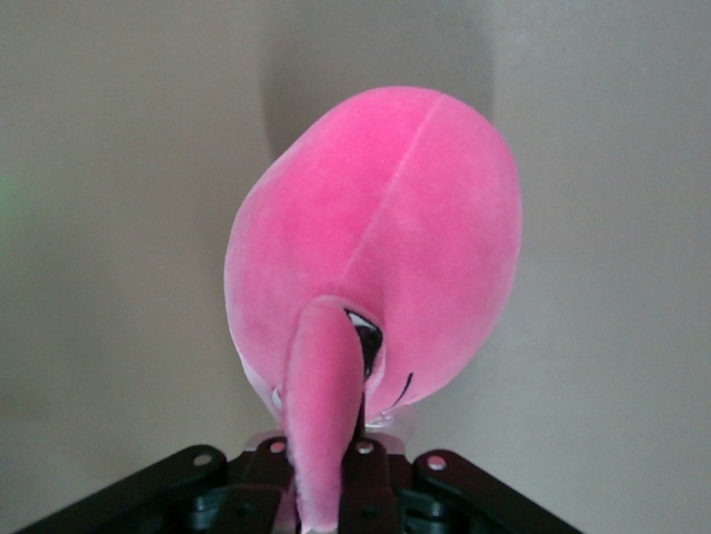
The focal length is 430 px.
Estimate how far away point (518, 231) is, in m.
0.187
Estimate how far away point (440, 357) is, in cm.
16.8
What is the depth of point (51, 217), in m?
0.382
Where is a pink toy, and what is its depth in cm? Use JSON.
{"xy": [376, 238], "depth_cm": 15.2}
